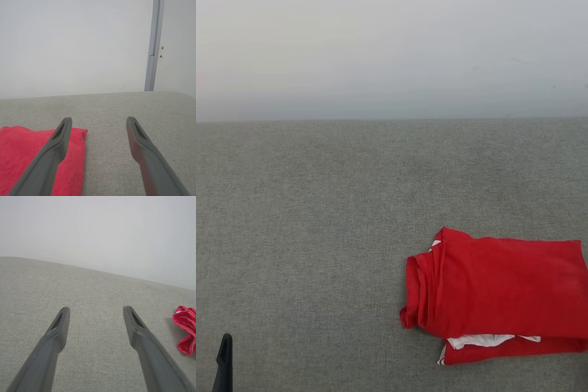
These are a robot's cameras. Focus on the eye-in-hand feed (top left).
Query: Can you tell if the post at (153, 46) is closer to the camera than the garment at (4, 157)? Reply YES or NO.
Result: NO.
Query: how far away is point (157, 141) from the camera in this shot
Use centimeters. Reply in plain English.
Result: Measured from the camera, point (157, 141) is 26.1 cm away.
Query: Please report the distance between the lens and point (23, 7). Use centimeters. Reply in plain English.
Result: Point (23, 7) is at a depth of 50.7 cm.
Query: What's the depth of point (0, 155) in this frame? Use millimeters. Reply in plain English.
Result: The camera is separated from point (0, 155) by 199 mm.
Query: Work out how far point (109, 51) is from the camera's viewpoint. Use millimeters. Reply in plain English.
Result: Looking through the camera, point (109, 51) is about 594 mm away.
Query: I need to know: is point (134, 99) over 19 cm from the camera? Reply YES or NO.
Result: YES.
